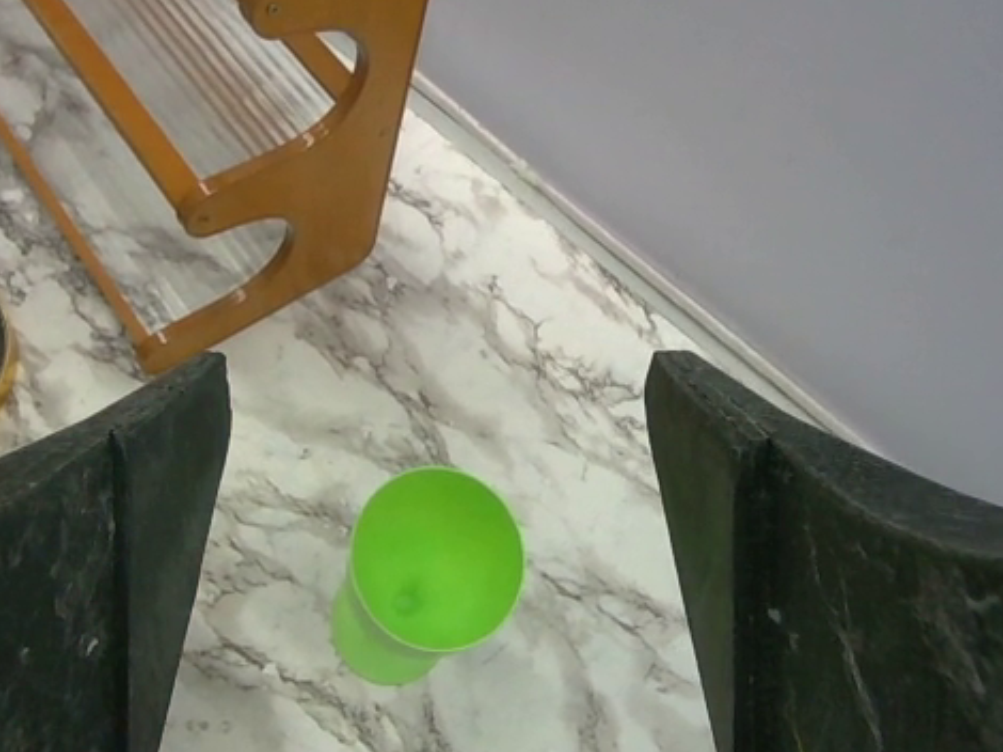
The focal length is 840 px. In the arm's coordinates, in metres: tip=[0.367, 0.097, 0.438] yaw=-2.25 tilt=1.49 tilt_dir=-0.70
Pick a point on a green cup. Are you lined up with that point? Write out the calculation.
Green cup: pixel (438, 558)
Where the gripper would land if lowered straight down: (295, 698)
Gap right in the image ≈ 0.066 m
Gap up in the image ≈ 0.058 m
Image right, in the arm's axes = (cos(yaw), sin(yaw)) = (cos(-2.25), sin(-2.25)) = (-0.628, -0.778)
Image up, in the arm's axes = (-sin(yaw), cos(yaw)) = (0.778, -0.628)
Move = gap right × image right + gap up × image up = 0.066 × (-0.628, -0.778) + 0.058 × (0.778, -0.628) = (0.004, -0.088) m
Goal = tip + move = (0.367, 0.097) + (0.004, -0.088) = (0.371, 0.009) m
Distance to move = √(0.004² + (-0.088)²) = 0.088 m
Lined up (within 0.02 m)? 0.088 ≥ 0.02, so no
